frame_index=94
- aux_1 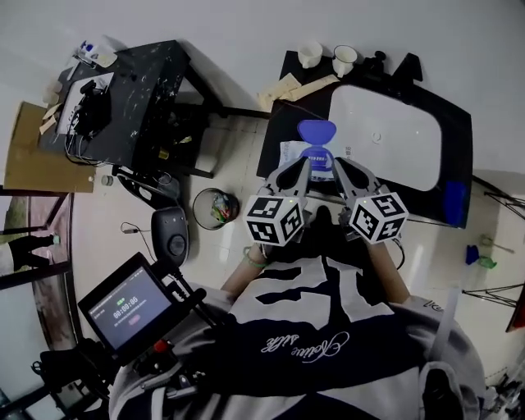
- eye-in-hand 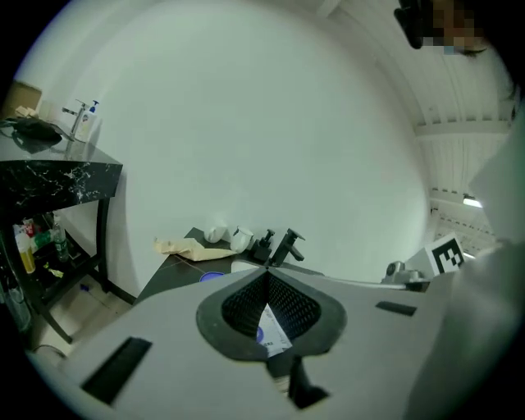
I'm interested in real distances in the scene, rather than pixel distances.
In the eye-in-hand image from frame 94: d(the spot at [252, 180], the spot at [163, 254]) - 39.9 cm
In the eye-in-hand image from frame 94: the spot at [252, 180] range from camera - 50.1 cm
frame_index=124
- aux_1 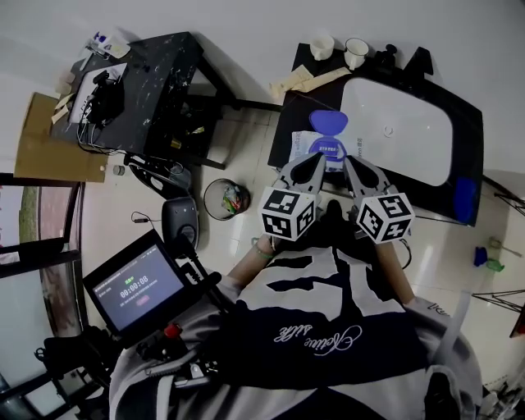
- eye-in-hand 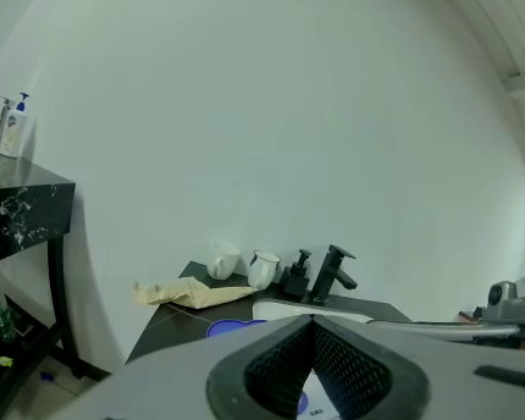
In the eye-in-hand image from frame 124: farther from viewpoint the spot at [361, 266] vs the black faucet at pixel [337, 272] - the spot at [361, 266]
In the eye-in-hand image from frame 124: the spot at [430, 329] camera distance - 6.7 cm
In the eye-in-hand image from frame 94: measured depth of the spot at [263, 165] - 50.0 cm
